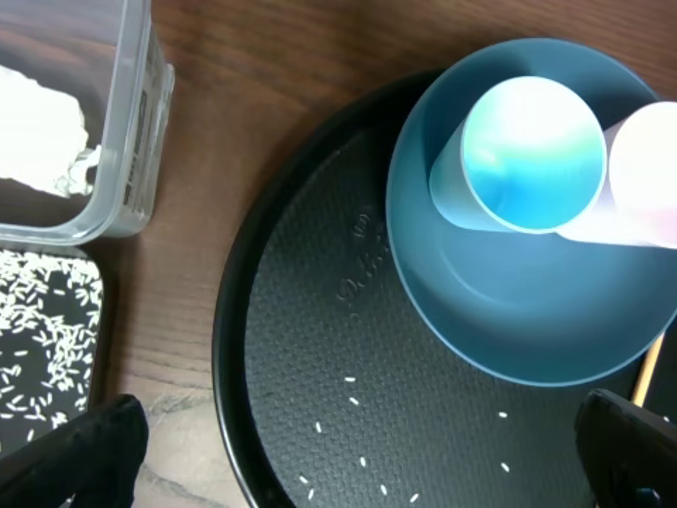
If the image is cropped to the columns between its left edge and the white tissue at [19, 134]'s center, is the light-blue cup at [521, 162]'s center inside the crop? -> no
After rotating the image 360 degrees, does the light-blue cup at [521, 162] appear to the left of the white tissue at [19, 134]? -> no
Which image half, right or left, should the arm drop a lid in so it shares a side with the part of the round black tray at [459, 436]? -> right
